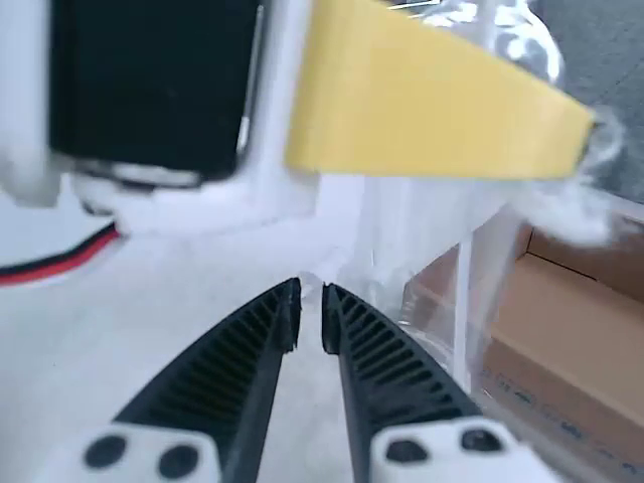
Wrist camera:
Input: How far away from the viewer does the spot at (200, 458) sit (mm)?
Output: 71 mm
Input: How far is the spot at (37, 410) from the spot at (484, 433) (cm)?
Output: 23.9 cm
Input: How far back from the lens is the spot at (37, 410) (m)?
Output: 0.231 m
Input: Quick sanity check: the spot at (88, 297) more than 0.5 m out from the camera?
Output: no
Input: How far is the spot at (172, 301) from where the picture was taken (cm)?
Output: 30.0 cm
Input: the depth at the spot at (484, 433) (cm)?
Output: 7.9 cm
